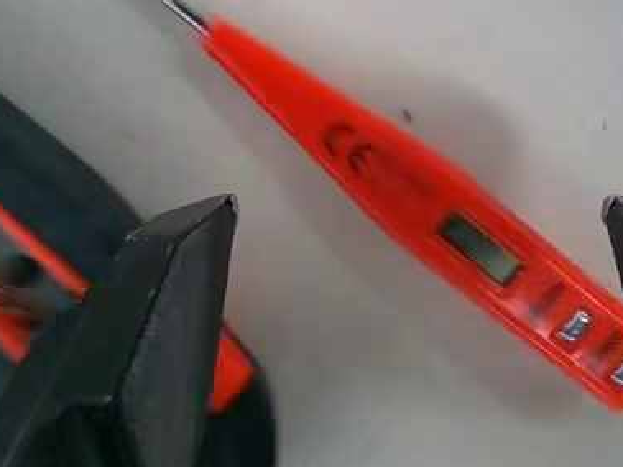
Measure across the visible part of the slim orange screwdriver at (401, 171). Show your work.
Actual span ~ 1.5 cm
Opposite edges: (368, 214), (423, 144)
Apparent span = sqrt((423 - 368)**2 + (214 - 144)**2) = 89 px
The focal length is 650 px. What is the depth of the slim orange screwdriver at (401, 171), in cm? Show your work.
Depth = focal length * actual span / apparent span = 650 * 1.5 / 89 = 11.0 cm
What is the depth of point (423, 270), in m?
0.120
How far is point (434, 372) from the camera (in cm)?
12.4
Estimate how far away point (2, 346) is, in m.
0.096
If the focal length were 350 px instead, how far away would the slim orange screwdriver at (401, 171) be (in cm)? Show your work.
Depth = focal length * actual span / apparent span = 350 * 1.5 / 89 = 5.9 cm
